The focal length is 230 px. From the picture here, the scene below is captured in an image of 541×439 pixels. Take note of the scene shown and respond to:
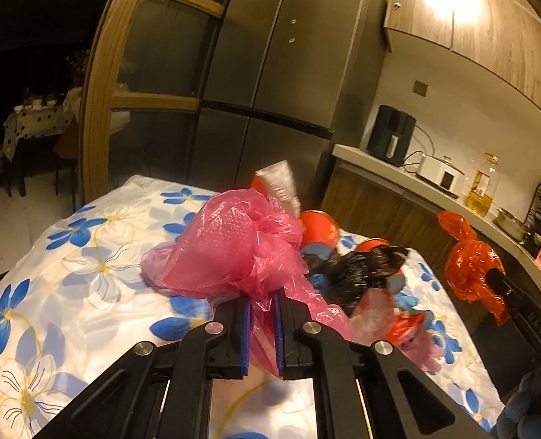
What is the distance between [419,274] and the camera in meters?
0.441

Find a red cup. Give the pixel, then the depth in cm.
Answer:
[318, 226], 34.5 cm

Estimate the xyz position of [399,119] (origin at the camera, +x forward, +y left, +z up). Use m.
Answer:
(0.986, -0.673, 0.525)

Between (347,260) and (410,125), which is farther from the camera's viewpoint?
(410,125)

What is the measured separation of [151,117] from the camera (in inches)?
37.96

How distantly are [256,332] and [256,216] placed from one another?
59 millimetres

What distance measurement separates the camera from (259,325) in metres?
0.104

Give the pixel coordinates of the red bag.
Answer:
[470,267]

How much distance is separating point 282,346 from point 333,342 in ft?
0.056

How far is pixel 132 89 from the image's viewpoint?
805 mm

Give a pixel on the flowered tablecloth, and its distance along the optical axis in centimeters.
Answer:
[76, 267], 18.8 centimeters

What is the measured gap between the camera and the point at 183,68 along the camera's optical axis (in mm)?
986

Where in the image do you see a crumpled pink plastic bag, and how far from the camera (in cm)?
(234, 252), 9.8 cm

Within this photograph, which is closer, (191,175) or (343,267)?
(343,267)

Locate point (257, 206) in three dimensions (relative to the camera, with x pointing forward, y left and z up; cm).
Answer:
(11.8, 0.7, 0.6)

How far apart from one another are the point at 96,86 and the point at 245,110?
0.671m

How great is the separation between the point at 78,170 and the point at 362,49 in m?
1.342

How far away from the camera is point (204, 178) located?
3.839 feet

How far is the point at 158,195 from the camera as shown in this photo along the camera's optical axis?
0.409 meters

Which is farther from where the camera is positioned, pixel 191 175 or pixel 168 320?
pixel 191 175

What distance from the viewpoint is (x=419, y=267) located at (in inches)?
18.49
